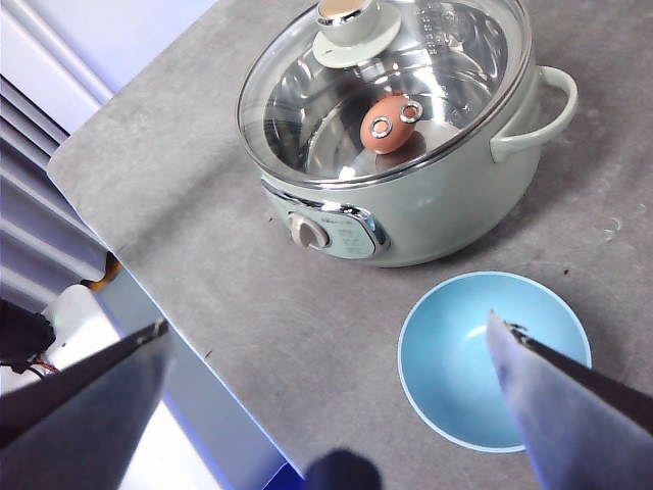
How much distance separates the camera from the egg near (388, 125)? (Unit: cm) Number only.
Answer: 33.7
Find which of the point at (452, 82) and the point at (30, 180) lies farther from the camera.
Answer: point at (30, 180)
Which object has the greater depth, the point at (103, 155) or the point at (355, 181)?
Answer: point at (103, 155)
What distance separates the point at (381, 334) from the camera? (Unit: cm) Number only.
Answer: 39.9
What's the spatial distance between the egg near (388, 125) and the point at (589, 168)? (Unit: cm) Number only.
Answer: 20.0
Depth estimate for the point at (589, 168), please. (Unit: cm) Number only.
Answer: 40.9
